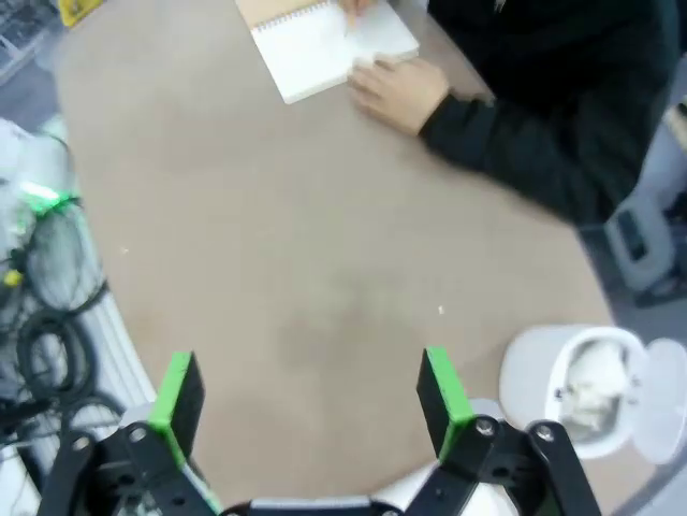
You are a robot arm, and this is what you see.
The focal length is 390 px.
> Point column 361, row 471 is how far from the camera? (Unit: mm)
About 444 millimetres from the camera.
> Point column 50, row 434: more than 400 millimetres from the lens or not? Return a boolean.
True
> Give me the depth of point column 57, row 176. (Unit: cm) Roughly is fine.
That's 61 centimetres.
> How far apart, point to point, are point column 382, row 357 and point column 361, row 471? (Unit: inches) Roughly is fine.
roughly 6 inches
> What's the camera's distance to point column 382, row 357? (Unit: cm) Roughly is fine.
46 centimetres, roughly.
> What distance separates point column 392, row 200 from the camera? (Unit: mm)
It's 474 millimetres away.
